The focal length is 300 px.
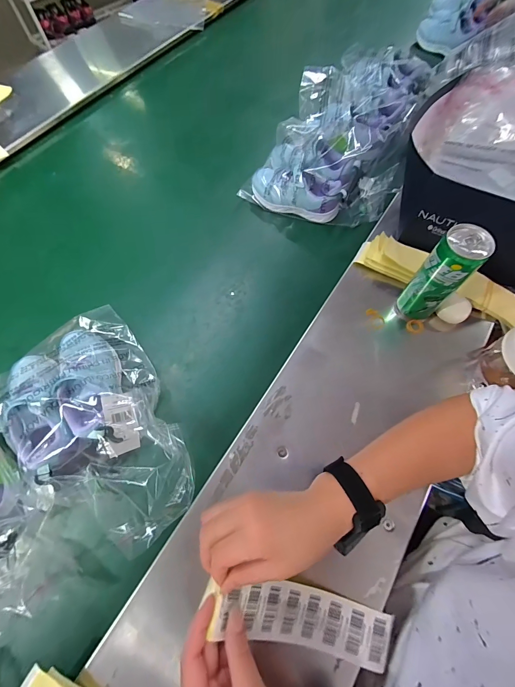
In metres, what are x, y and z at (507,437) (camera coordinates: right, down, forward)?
(0.222, 0.084, 0.266)

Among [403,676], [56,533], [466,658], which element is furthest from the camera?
[56,533]

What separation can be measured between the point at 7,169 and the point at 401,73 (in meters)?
0.89

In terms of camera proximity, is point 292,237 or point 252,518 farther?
point 292,237

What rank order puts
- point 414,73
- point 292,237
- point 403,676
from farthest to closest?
point 414,73 > point 292,237 > point 403,676

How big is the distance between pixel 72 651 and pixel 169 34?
1.28m

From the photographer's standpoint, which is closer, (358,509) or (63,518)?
(358,509)

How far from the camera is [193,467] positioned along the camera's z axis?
1.242 ft

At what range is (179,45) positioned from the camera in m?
0.83

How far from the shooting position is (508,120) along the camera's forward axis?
1.682 ft

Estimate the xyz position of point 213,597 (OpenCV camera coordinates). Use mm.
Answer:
(-42, 241, 284)

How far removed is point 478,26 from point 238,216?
2.491 feet

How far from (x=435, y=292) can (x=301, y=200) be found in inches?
11.84

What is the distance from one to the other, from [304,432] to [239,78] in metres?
0.93

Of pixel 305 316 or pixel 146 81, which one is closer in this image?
pixel 305 316

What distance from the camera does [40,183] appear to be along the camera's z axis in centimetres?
64.6

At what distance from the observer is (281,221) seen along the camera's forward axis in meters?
0.60

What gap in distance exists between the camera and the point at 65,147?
26.61 inches

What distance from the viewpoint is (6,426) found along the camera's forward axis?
0.37 meters

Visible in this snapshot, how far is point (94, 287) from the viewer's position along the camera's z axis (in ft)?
1.81

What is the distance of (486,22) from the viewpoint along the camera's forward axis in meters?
0.70

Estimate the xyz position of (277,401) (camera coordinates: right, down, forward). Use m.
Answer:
(0.029, 0.083, 0.430)

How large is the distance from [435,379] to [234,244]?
16.72 inches
